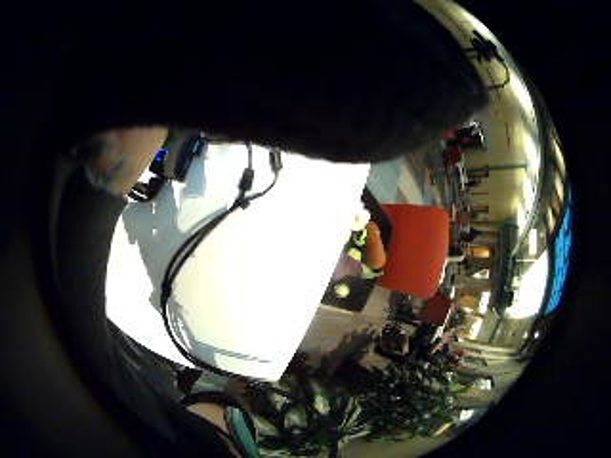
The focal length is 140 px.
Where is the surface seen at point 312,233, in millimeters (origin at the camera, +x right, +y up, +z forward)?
(3, -17, 185)

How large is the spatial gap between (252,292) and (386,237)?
1.851 ft

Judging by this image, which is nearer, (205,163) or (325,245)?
(205,163)

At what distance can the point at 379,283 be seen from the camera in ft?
1.71

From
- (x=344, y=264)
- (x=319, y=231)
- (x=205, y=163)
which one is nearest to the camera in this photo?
(x=205, y=163)

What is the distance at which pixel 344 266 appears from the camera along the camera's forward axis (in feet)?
1.58

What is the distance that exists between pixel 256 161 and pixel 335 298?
21.18 inches

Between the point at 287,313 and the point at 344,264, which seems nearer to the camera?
the point at 287,313

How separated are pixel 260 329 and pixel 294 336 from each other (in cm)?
5.6

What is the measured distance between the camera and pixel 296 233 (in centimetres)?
17.5

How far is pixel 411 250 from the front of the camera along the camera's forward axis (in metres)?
0.47

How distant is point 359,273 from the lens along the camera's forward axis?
1.656ft

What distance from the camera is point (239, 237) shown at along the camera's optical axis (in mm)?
145

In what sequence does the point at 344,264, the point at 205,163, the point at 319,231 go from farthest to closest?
the point at 344,264
the point at 319,231
the point at 205,163

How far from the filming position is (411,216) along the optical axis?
0.52 metres

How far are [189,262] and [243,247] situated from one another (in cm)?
6.2

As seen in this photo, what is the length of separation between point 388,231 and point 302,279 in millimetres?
508

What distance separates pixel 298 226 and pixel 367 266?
0.44 meters

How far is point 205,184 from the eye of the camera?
12.7 centimetres

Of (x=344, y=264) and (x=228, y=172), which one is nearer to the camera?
(x=228, y=172)

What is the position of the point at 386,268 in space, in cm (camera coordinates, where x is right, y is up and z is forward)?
(30.9, -19.2, 52.4)

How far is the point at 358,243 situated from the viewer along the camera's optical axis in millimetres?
545

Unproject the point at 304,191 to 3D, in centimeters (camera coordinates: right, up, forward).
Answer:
(-0.7, 3.6, 18.0)
